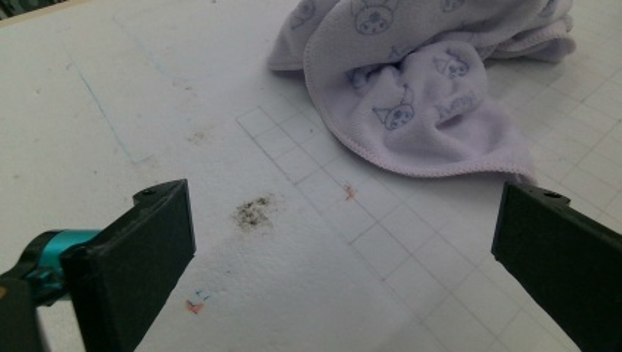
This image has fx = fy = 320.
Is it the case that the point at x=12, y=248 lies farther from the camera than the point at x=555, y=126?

no

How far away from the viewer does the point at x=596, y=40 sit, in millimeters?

264 mm

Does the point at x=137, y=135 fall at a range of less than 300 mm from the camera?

yes

